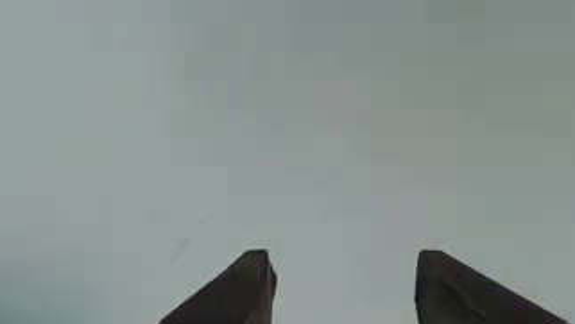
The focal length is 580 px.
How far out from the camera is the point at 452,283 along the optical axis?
0.09 meters

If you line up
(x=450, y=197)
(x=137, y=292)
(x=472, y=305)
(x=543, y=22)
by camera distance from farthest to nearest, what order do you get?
(x=137, y=292) → (x=450, y=197) → (x=543, y=22) → (x=472, y=305)

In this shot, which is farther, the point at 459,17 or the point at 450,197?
the point at 450,197

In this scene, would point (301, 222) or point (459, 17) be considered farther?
point (301, 222)

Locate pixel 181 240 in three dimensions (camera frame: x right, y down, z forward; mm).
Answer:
(-37, 28, 202)

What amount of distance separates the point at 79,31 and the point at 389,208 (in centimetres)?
11.0

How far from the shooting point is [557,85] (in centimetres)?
16.5

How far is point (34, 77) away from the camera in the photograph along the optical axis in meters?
0.18

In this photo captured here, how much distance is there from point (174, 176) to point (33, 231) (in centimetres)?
6.0

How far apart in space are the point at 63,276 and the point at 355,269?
0.11m

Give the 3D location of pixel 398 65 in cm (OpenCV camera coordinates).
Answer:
(3.2, -2.8, 16.8)

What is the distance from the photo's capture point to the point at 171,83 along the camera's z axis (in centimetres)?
17.7

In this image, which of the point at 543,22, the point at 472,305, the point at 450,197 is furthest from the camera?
the point at 450,197

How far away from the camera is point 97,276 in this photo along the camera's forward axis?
213 millimetres

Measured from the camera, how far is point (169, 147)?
0.613 feet

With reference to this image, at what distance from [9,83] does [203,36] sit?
0.214 ft

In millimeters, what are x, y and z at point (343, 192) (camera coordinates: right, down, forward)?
(18, 10, 187)

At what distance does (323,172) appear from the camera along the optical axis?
18.5 centimetres

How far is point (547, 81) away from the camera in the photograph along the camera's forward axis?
16.5 centimetres

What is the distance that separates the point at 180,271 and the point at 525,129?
0.12 m

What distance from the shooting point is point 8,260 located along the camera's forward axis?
0.21 metres

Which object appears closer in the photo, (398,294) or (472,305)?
(472,305)
